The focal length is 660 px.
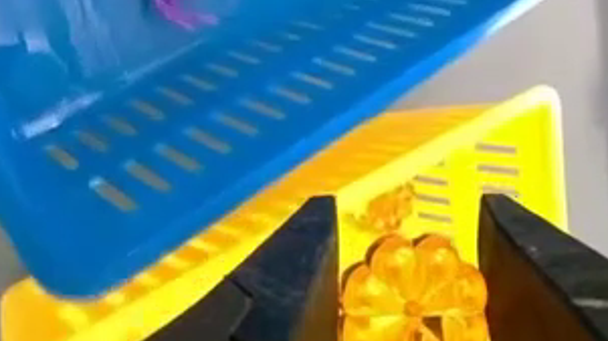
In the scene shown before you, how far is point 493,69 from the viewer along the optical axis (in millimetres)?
248

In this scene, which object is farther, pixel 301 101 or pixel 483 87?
pixel 483 87

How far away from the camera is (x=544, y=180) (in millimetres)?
186

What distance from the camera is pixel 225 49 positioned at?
0.167 m

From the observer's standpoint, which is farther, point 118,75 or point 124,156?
point 118,75

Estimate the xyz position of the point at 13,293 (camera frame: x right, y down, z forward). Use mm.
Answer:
(-63, 26, 148)

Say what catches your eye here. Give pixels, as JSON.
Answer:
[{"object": "yellow tray", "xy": [465, 198]}]

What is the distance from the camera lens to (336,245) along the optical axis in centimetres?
8.7

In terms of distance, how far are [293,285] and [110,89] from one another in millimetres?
98

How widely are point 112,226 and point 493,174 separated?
12.4 centimetres

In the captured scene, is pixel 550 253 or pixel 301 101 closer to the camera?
pixel 550 253

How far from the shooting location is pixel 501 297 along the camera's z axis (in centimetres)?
9.6

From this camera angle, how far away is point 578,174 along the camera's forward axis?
0.986 ft

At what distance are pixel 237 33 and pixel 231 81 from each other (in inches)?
0.96

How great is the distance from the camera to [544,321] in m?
0.080

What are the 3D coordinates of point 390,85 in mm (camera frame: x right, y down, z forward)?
(18, -18, 135)

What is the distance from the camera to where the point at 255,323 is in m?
0.066
